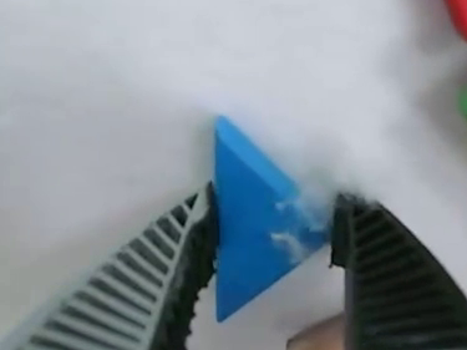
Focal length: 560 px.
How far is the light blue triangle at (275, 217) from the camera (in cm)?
11.7
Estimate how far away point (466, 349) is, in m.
0.083
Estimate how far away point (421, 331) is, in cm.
8.6
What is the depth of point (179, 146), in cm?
11.3
